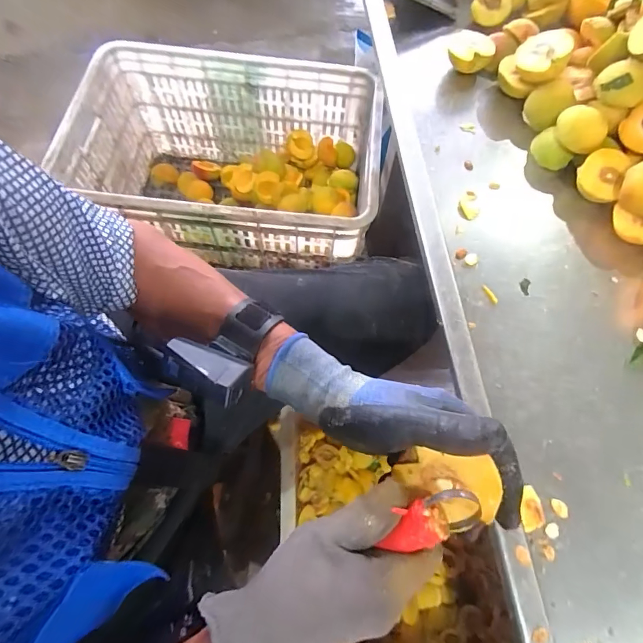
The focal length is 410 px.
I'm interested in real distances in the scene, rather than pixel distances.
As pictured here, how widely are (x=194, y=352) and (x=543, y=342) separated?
34.6cm

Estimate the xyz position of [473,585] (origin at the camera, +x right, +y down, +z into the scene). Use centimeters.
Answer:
(20.3, 35.1, 55.6)

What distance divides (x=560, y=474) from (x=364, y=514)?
0.754 ft

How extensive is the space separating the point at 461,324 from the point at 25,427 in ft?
1.08

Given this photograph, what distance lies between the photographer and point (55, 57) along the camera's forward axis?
1.16m

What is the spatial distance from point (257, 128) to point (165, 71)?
0.658ft

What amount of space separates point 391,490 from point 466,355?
16.0 cm

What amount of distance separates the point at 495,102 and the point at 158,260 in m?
0.50

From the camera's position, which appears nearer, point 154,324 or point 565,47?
point 154,324

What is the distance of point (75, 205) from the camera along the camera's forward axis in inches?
10.95

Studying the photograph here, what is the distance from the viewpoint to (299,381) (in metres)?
0.30

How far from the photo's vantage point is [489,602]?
54.6cm

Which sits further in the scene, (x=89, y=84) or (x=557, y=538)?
(x=89, y=84)

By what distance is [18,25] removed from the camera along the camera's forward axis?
1.21 meters

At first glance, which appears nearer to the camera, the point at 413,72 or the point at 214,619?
the point at 214,619

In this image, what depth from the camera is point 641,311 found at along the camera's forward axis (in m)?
0.45

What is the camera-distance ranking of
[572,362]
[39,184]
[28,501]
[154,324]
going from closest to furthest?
1. [28,501]
2. [39,184]
3. [154,324]
4. [572,362]

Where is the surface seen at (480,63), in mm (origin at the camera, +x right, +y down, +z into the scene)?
(219, -356, 559)

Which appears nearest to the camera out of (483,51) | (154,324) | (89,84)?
(154,324)

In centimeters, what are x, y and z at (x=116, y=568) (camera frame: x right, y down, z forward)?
(-10.9, 13.1, 22.4)

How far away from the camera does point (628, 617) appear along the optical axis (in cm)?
33.9

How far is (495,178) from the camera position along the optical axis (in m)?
0.51

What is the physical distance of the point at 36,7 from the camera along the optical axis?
4.106 ft
